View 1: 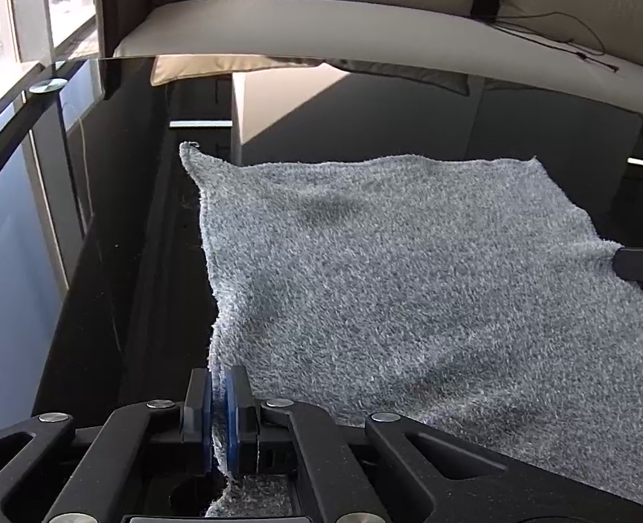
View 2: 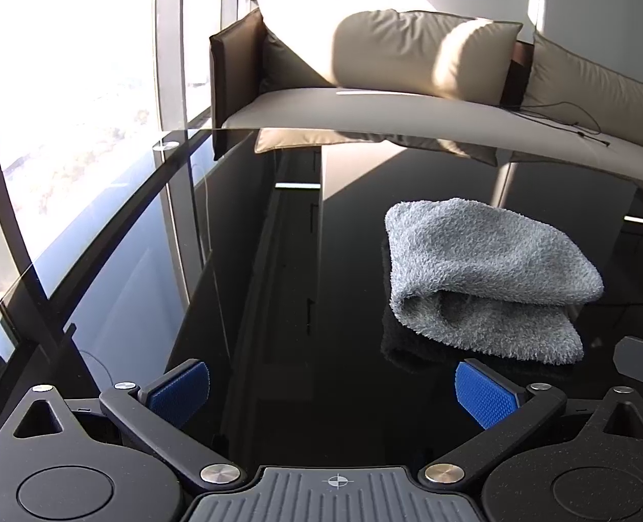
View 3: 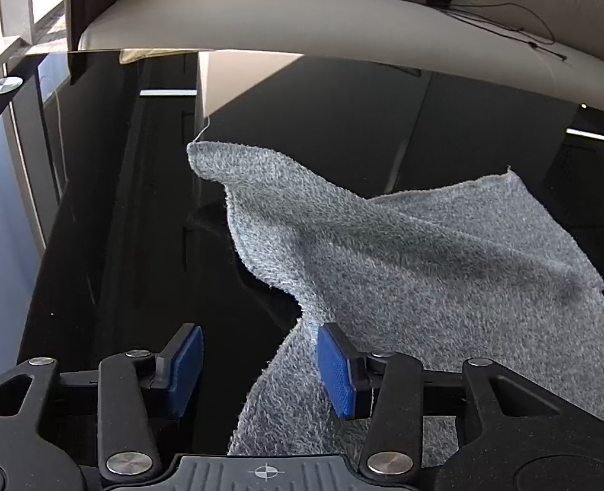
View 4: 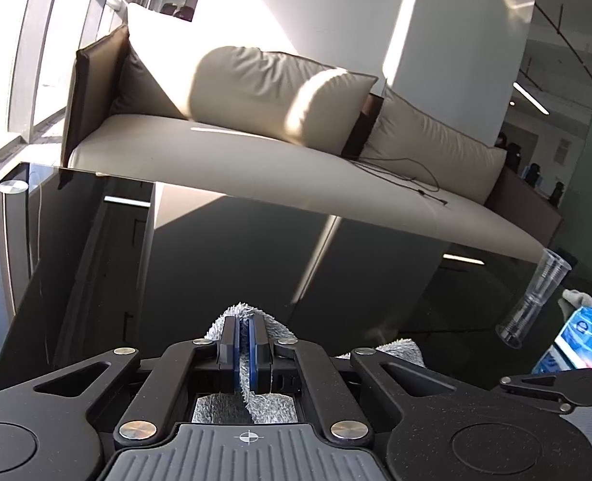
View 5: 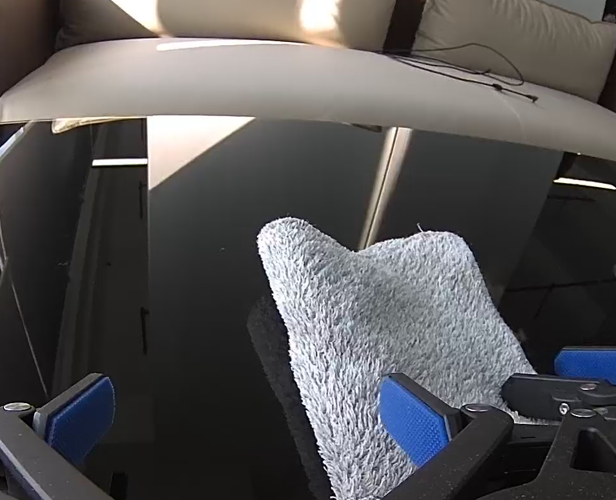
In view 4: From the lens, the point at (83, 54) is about 0.546 meters away.
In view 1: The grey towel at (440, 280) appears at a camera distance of 0.239 meters.
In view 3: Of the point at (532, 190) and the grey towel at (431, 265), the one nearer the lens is the grey towel at (431, 265).
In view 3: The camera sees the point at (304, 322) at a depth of 0.181 meters.
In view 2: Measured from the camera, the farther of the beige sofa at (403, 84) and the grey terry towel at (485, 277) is the beige sofa.
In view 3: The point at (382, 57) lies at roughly 0.780 meters from the camera.
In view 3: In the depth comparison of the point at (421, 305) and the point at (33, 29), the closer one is the point at (421, 305).
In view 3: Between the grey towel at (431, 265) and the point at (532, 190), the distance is 0.169 meters.
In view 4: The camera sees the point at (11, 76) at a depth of 1.347 meters.
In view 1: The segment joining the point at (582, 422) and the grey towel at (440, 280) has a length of 0.099 meters.
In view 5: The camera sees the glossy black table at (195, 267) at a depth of 0.272 meters.
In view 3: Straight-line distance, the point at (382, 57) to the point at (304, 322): 0.729 meters.
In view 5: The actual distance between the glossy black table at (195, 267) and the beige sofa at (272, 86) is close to 0.628 meters.
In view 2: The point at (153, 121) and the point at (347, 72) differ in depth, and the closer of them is the point at (347, 72).
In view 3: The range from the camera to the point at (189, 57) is 0.411 meters.
